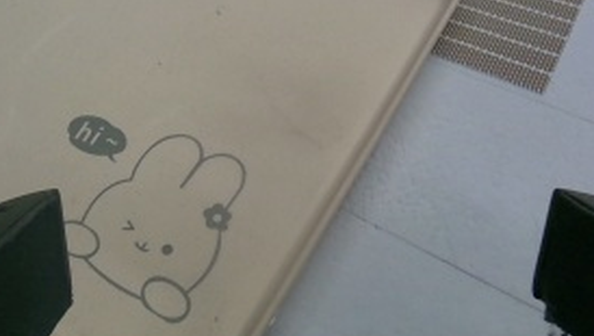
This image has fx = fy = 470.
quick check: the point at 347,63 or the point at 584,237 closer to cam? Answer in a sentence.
Of the point at 347,63 and the point at 584,237, the shallower in depth is the point at 584,237.
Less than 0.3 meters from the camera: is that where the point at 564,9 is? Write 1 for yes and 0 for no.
1
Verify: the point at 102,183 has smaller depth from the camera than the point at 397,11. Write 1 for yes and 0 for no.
1
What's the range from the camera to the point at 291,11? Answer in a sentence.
The range from the camera to the point at 291,11 is 0.250 meters.
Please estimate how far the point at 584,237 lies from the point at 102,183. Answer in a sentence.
The straight-line distance between the point at 584,237 and the point at 102,183 is 0.176 meters.
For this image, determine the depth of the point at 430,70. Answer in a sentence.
From the lens, the point at 430,70 is about 0.231 meters away.
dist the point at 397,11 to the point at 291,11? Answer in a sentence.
The distance separating the point at 397,11 and the point at 291,11 is roughly 0.054 meters.
